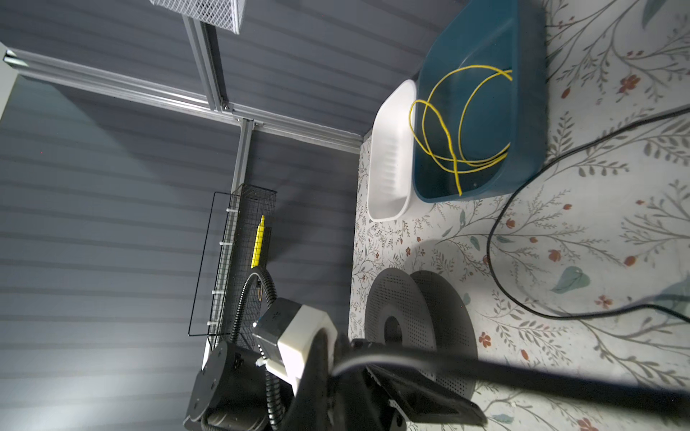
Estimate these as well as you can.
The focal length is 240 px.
Operator: I want to know how far the surface at [365, 197] is from the surface at [134, 299]. Tell me briefly.
Robot: Estimated: 66.0 cm.
Operator: I want to know how far the surface at [538, 25] is from the surface at [231, 241]. Tell me briefly.
Robot: Estimated: 71.8 cm.
Operator: I want to know how far the surface at [608, 320] is from the surface at [295, 124]. Tell me briefly.
Robot: Estimated: 76.7 cm.
Operator: Depth to the surface at [538, 25], please. Tell me briefly.
Robot: Around 27.1 cm.
Operator: Which one is closer to the lens, the surface at [608, 320] or the surface at [231, 241], in this image? Tell me briefly.
Robot: The surface at [608, 320].
Operator: Say which is nearer to the lens: the surface at [134, 299] or the surface at [295, 124]. Tell me briefly.
Robot: The surface at [134, 299] is the nearer one.
Operator: Give the depth of the surface at [340, 64] relative to the camera. Tell me briefly.
Robot: I'd say 54.7 cm.
Operator: Along the viewing direction, how far away is the surface at [365, 197]? Tell me briefly.
Robot: 71.4 cm from the camera.
